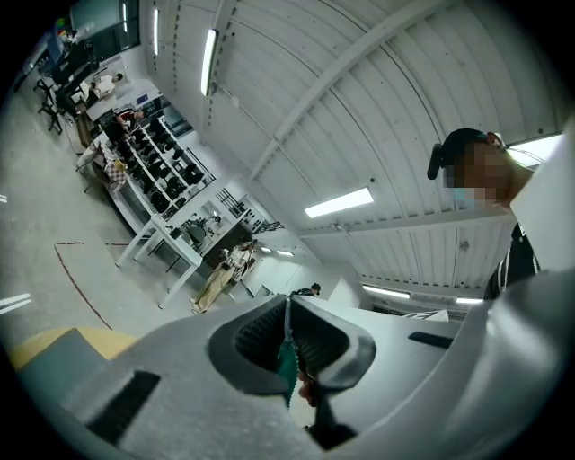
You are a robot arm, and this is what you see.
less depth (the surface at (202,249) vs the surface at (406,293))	the surface at (406,293)
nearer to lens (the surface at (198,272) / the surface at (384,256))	the surface at (384,256)
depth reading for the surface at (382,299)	355 centimeters
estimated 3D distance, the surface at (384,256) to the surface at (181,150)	481 centimeters
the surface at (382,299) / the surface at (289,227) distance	379 centimeters
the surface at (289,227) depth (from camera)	380 centimeters
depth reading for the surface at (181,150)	212 centimeters
